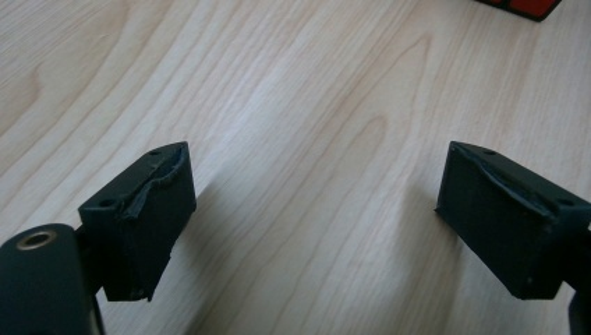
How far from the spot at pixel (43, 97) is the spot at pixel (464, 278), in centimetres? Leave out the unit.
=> 16.5
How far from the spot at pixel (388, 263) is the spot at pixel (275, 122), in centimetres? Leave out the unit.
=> 6.3
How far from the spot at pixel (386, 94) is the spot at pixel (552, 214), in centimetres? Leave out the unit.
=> 7.2
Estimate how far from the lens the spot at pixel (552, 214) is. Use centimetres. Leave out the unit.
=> 6.0
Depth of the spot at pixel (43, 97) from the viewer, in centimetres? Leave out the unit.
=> 11.8
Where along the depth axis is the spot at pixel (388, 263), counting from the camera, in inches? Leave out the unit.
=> 3.7
